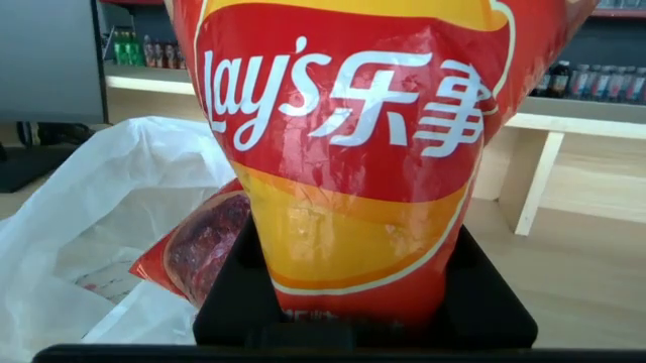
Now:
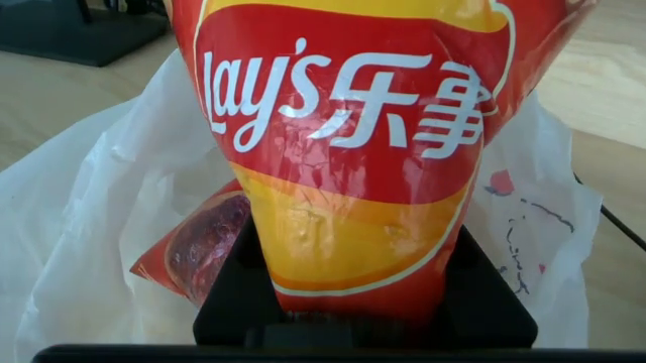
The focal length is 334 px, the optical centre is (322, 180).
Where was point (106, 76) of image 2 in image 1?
[21, 198]
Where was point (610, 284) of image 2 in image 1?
hidden
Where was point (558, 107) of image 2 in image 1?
hidden
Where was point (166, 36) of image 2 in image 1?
hidden
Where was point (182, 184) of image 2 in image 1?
[53, 253]
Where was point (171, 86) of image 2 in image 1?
[39, 200]
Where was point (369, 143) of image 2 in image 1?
moved
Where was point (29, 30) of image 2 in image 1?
out of view
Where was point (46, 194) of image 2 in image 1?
out of view
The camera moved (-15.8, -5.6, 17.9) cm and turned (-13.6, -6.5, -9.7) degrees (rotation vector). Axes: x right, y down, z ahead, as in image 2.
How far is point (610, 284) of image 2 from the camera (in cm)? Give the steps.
In image 1: hidden, so can't triangulate
Depth ≈ 22.8 cm
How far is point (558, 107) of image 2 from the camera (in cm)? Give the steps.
In image 1: hidden, so can't triangulate
Depth ≈ 41.0 cm
